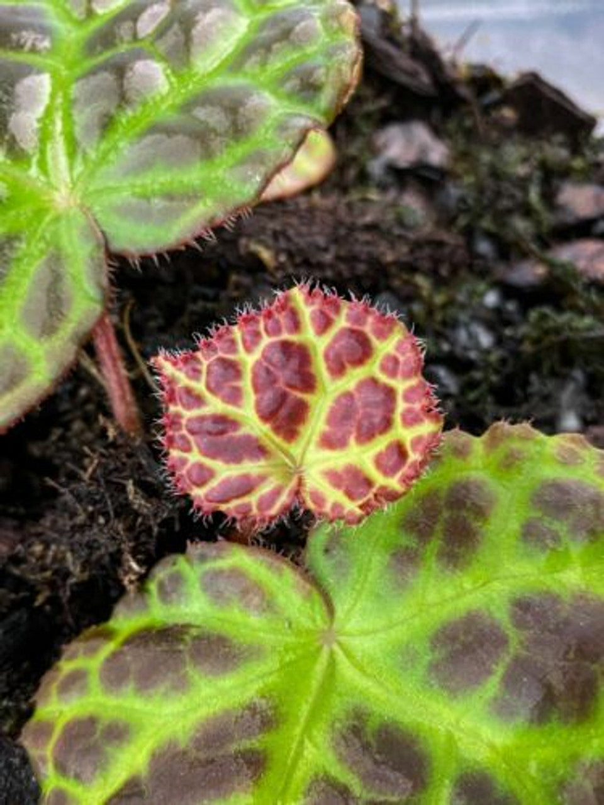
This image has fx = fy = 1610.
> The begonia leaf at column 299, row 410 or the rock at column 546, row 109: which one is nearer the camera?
the begonia leaf
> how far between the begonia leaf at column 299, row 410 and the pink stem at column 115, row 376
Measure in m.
0.030 m
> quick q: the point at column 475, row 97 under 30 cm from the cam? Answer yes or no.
yes
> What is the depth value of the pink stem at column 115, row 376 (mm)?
184 mm
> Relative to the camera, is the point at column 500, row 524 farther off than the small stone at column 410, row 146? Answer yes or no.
no
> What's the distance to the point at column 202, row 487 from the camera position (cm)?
16.2 cm
